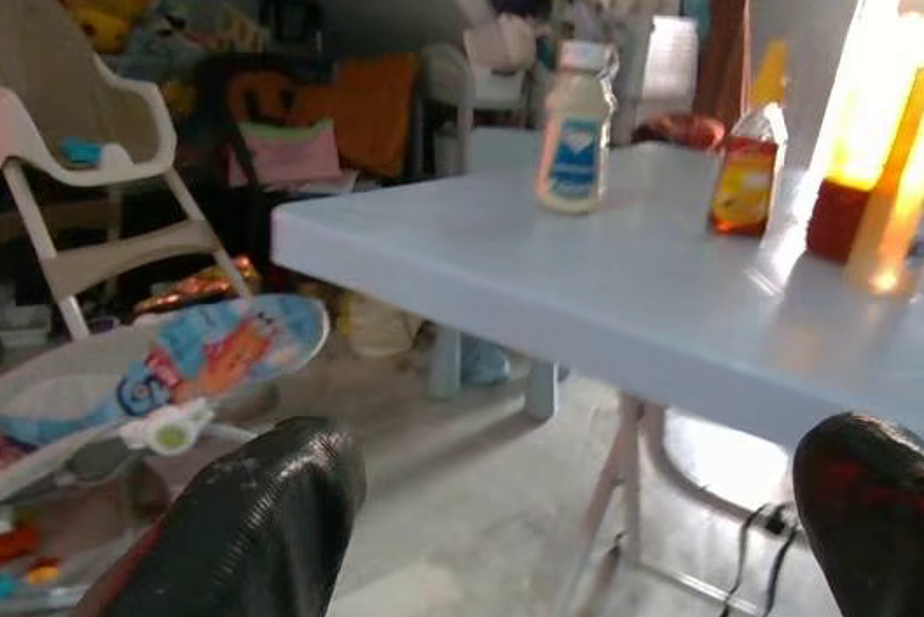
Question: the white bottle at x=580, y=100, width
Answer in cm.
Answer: Best guess: 6 cm.

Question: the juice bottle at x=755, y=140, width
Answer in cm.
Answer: Best guess: 5 cm.

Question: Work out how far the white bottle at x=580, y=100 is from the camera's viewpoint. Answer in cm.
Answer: That's 63 cm.

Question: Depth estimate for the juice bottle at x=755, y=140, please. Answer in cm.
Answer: Maybe 63 cm.

